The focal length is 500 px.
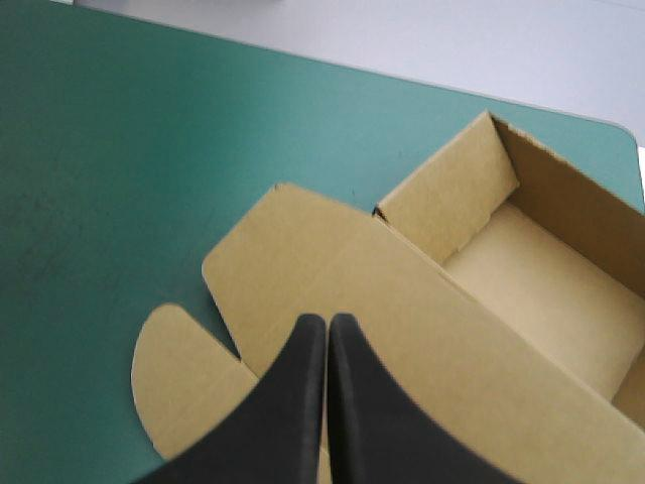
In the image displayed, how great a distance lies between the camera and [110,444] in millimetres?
421

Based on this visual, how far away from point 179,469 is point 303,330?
0.163 feet

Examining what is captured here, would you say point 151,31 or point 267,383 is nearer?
point 267,383

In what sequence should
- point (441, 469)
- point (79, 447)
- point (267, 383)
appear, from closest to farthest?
point (441, 469)
point (267, 383)
point (79, 447)

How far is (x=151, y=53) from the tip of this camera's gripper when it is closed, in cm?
63.8

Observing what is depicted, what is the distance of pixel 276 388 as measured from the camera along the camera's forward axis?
8.5cm

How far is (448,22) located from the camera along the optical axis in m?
0.780

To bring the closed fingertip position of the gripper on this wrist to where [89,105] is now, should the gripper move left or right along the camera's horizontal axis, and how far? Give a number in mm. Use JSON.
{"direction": "left", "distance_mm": 283}

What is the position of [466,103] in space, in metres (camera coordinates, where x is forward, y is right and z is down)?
(0.677, 0.196, -0.156)

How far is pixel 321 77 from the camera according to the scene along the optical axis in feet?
2.223

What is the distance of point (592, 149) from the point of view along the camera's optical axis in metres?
0.642

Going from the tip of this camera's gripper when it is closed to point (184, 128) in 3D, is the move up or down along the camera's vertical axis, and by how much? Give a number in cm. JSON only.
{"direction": "up", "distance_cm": 14.2}

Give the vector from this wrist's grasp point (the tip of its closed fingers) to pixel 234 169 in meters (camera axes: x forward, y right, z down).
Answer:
(0.461, -0.103, -0.089)

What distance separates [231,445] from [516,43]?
0.829 metres

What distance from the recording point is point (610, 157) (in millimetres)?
637

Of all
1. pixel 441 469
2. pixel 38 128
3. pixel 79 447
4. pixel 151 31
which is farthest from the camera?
pixel 151 31

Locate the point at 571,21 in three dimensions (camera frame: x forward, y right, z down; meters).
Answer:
(0.820, 0.409, -0.321)

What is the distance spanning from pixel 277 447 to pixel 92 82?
25.95 inches

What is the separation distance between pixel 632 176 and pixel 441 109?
0.248 m

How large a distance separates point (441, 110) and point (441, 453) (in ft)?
2.107

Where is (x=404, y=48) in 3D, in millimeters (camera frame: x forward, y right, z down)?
(739, 123, -251)

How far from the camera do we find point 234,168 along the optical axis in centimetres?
58.4

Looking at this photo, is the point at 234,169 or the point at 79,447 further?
the point at 234,169

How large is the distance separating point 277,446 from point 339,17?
2.527ft

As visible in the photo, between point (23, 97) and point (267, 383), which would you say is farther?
point (23, 97)

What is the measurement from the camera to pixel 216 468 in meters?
0.061

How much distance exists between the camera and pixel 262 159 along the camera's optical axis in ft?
1.956
